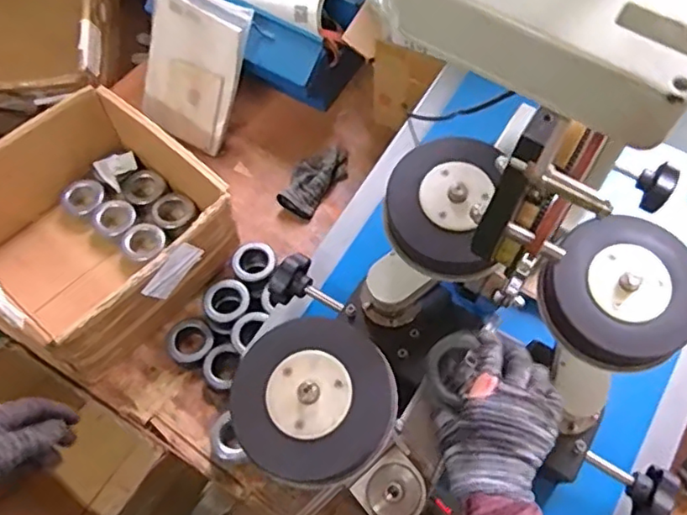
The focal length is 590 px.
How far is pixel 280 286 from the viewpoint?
69.1cm

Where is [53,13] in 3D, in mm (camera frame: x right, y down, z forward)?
(-618, -522, 1277)

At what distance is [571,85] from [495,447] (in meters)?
0.354

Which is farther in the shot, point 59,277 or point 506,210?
point 59,277

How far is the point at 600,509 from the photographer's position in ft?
2.094

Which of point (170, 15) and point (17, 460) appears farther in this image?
point (170, 15)

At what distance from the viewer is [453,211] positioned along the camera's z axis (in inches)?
21.39

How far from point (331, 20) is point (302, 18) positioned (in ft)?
0.226

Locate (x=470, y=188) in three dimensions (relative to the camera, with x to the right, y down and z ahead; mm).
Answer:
(120, -65, 546)

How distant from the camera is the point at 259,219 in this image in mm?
1061

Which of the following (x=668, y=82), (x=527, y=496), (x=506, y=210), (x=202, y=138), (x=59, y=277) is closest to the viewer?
(x=668, y=82)

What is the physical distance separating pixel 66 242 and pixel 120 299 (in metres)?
0.290

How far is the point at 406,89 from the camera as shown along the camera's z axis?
1.003 metres

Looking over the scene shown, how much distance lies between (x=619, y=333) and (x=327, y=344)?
0.821 ft

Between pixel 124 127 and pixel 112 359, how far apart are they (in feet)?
1.294

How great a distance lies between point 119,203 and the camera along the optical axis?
1018mm

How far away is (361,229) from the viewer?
782 millimetres

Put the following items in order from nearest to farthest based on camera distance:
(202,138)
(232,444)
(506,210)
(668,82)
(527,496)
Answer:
(668,82) → (506,210) → (527,496) → (232,444) → (202,138)

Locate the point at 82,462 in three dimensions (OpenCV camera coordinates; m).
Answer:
(-0.478, 0.376, 1.135)

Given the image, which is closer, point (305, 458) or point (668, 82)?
point (668, 82)

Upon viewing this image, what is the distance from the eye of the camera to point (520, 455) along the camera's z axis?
0.476 meters

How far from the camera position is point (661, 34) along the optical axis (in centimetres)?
19.3

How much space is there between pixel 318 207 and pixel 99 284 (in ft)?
1.258
